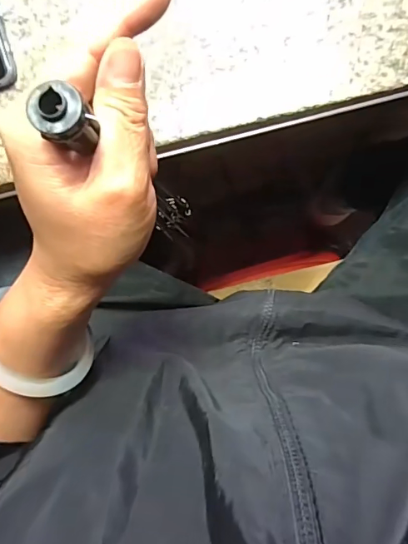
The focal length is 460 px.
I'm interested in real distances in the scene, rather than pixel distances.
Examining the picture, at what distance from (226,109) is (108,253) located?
0.18 meters

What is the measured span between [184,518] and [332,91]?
0.27 metres

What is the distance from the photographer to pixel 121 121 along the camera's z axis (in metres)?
0.17

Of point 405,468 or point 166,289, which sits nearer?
point 405,468

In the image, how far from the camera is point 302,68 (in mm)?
312

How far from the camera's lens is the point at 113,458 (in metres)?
0.25

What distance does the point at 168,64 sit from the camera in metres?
0.32

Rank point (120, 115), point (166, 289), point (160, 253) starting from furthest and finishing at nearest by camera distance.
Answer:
point (160, 253)
point (166, 289)
point (120, 115)

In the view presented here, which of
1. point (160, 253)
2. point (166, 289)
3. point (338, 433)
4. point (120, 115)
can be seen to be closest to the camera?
point (120, 115)

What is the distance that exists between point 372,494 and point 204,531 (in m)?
0.08

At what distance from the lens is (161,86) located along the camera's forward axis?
32.5cm

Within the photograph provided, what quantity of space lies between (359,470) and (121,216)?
0.522 feet

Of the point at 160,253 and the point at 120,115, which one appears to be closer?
the point at 120,115

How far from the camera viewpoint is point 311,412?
272 millimetres

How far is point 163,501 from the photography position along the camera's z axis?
22.7 centimetres

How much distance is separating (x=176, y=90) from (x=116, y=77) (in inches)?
6.51

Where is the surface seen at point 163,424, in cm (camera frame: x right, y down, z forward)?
(-2.2, 8.5, 26.8)

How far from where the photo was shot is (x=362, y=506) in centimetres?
20.2

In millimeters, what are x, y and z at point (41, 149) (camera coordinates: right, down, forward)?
(-59, -45, 167)

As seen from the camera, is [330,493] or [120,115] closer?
[120,115]

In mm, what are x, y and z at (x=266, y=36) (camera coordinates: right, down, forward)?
(44, -167, 313)

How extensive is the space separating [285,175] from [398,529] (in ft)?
2.93

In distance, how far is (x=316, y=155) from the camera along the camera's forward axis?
0.84 m
